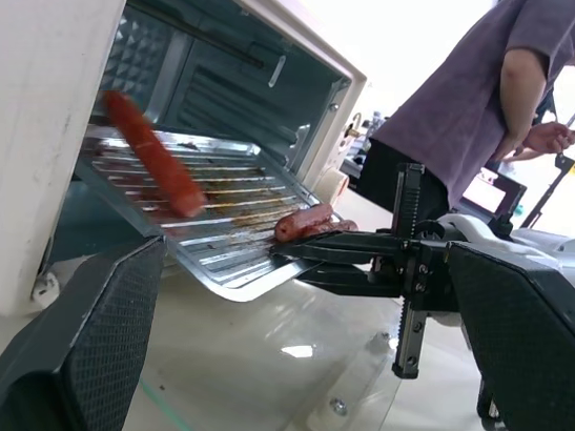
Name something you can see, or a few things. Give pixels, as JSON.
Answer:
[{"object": "glass door", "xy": [258, 394]}]

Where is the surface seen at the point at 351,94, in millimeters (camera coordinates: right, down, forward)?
(62, -118, 408)

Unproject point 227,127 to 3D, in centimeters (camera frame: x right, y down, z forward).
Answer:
(-6.5, -9.5, 45.1)

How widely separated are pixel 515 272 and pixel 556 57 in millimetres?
1089

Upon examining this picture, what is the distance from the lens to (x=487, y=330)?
85 mm

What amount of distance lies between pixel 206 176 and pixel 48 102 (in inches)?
6.20

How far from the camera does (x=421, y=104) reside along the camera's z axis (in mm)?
979

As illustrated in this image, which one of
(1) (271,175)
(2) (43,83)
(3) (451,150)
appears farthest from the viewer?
(3) (451,150)

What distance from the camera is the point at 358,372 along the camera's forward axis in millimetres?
279

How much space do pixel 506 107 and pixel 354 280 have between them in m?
0.915

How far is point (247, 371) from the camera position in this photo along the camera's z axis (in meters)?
0.231

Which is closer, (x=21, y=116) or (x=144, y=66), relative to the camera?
(x=21, y=116)

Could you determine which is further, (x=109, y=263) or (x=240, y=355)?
(x=240, y=355)

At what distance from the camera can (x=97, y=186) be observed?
0.189 metres

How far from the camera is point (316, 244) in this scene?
0.774 ft

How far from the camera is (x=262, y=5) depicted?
23.0cm

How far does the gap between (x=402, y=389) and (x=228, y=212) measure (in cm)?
17.1

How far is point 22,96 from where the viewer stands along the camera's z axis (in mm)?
155
